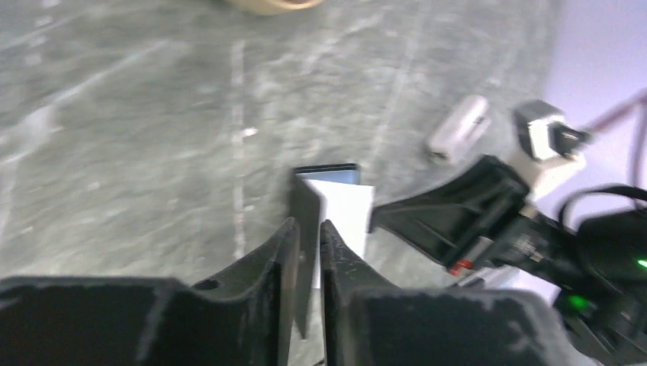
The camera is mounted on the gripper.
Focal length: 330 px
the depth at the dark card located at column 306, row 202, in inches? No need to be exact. In camera coordinates, the dark card located at column 306, row 202 has a depth of 11 inches.
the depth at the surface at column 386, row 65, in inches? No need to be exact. In camera coordinates, the surface at column 386, row 65 has a depth of 13 inches.
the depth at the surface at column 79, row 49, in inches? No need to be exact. In camera coordinates, the surface at column 79, row 49 has a depth of 7 inches.
